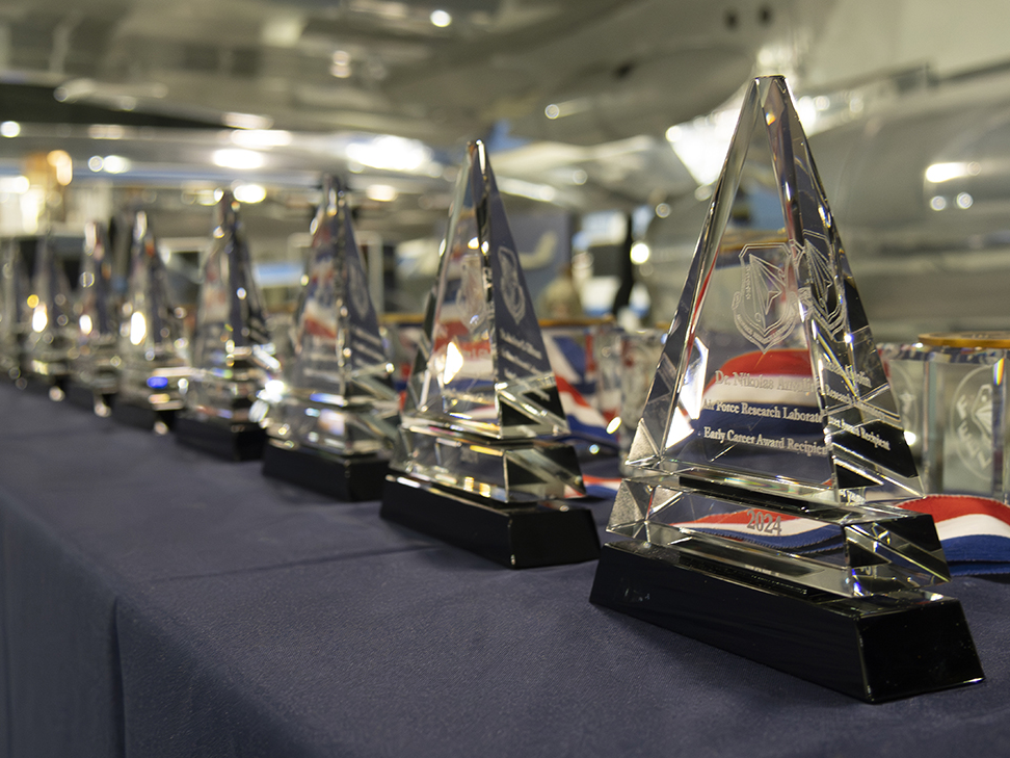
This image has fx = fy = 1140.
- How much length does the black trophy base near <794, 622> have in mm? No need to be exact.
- close to 140 mm
